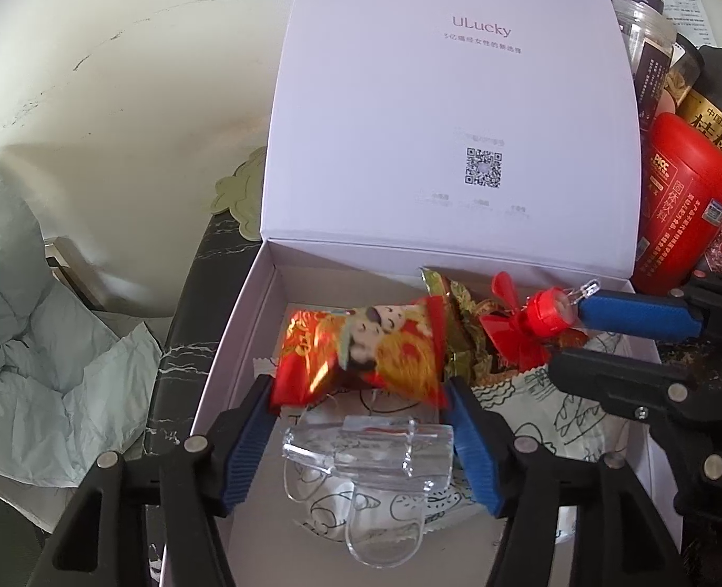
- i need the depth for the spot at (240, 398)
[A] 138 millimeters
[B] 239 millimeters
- A
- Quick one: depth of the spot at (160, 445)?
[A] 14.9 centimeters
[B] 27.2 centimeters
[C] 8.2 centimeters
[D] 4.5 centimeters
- A
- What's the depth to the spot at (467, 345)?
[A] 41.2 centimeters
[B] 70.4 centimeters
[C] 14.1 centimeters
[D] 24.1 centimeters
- C
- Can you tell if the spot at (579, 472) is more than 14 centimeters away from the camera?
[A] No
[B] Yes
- A
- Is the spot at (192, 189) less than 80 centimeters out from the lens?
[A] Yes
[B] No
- A
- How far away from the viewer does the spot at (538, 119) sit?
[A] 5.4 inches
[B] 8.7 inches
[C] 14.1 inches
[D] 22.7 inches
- A
